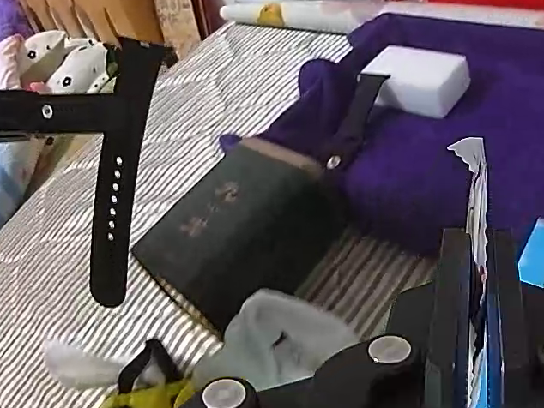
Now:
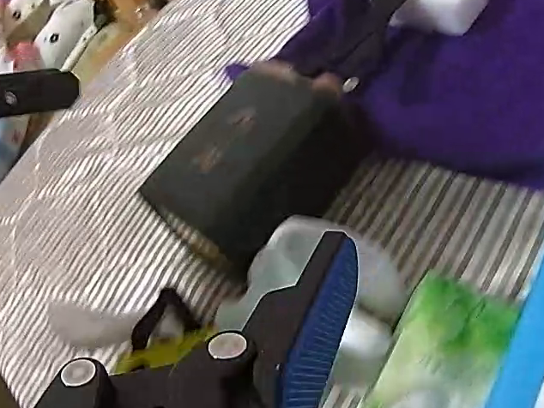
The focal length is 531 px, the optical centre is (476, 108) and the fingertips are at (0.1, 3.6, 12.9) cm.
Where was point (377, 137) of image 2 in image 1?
[355, 213]
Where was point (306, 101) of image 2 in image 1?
[289, 177]
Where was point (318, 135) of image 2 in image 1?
[298, 209]
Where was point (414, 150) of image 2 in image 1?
[387, 230]
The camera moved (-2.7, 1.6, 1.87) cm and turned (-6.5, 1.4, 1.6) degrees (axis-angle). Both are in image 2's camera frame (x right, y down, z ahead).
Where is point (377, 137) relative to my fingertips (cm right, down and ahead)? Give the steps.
Match in image 1: (355, 213)
Lens distortion: too large to triangulate
Depth: about 31.8 cm
Right of the camera = (x - centre x) * depth / focal length = (377 - 476) * 31.8 / 531 = -5.9 cm
Down from the camera = (y - centre y) * depth / focal length = (137 - 108) * 31.8 / 531 = 1.7 cm
Offset = (right, down, depth) - fingertips = (-5.9, 1.7, 31.8) - (0.1, 3.6, 12.9) = (-6.0, -1.9, 18.9) cm
Between the fingers? no
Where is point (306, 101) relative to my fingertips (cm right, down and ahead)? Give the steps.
Match in image 1: (289, 177)
Lens distortion: too large to triangulate
Depth: about 28.8 cm
Right of the camera: about -9.6 cm
Down from the camera: about -0.4 cm
Offset = (right, down, depth) - fingertips = (-9.6, -0.4, 28.8) - (0.1, 3.6, 12.9) = (-9.7, -4.0, 15.9) cm
Between the fingers? no
